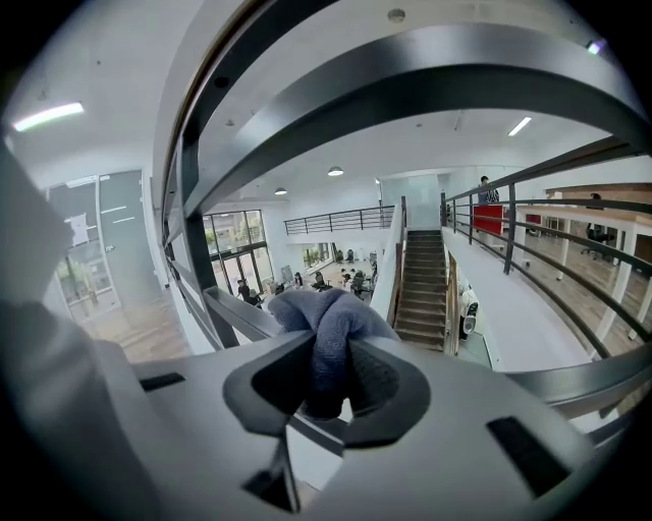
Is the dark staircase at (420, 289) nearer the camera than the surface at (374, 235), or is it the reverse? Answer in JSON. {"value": "dark staircase at (420, 289)"}
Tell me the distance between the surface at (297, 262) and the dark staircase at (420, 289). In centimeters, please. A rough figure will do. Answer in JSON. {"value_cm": 774}
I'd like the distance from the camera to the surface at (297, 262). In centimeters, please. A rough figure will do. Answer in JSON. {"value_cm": 1015}
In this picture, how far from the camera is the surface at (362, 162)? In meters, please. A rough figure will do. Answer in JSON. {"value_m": 5.62}
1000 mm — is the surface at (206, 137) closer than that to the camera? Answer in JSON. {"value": false}
